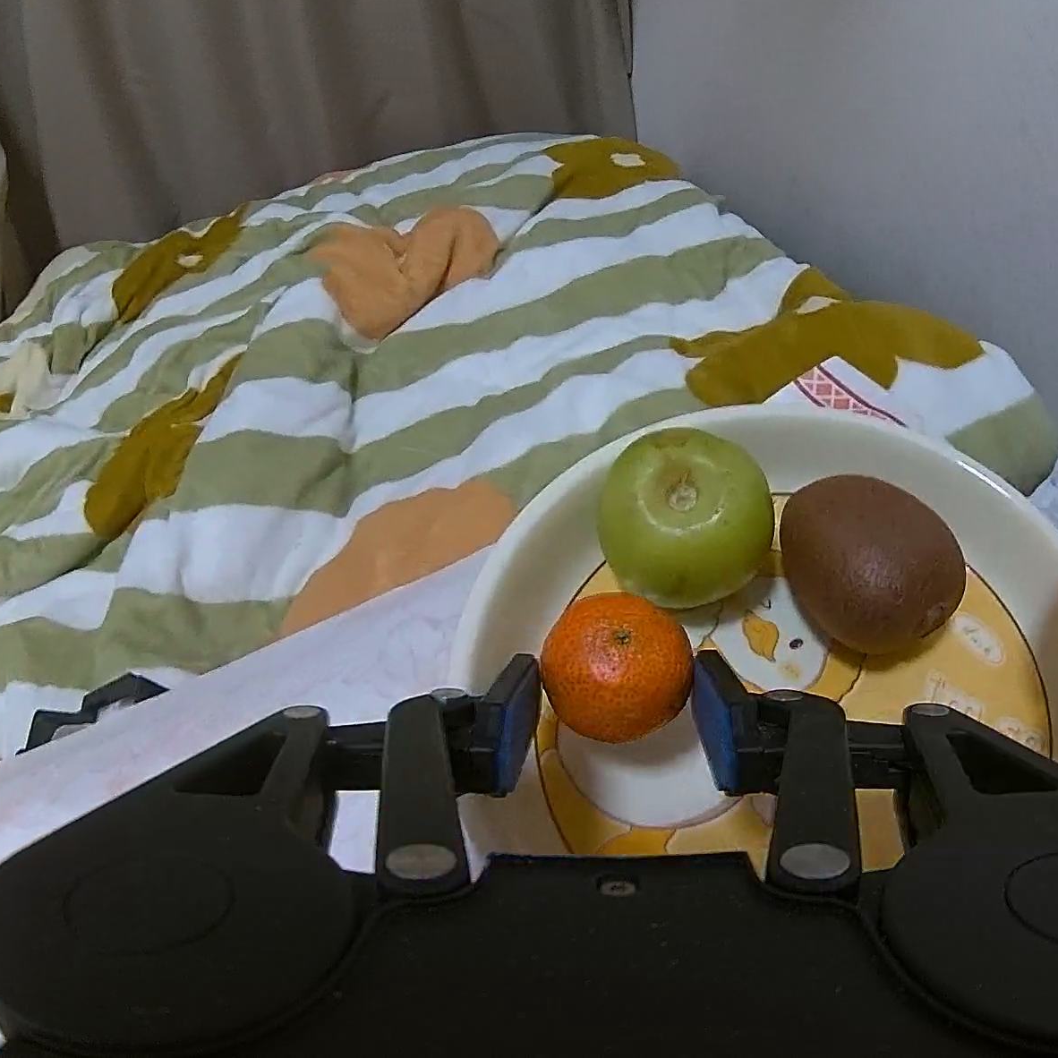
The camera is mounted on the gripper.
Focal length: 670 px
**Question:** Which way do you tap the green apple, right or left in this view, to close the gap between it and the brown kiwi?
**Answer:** right

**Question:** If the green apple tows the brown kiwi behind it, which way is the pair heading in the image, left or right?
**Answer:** left

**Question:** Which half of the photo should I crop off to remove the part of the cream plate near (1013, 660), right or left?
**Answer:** right

